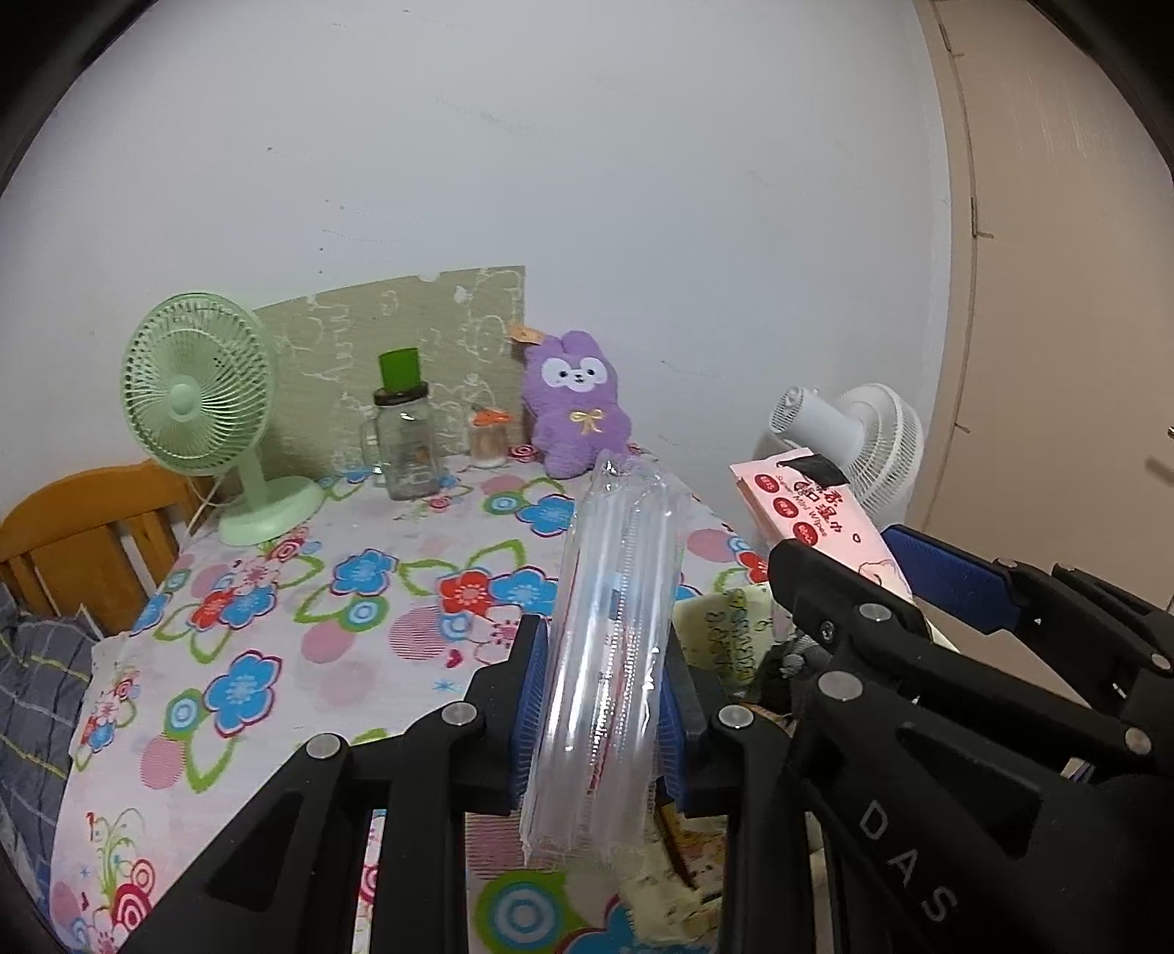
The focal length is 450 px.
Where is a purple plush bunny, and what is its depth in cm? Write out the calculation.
Pixel: (569, 385)
Opposite edges: (532, 414), (617, 388)
Span in the image = √((617 − 532)² + (414 − 388)²) = 89 px
True span ≈ 12.4 cm
Depth = focal length × true span / span in the image = 450 × 12.4 / 89 = 62.7 cm
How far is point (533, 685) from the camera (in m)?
0.091
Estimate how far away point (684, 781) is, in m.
0.066
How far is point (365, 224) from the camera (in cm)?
48.4
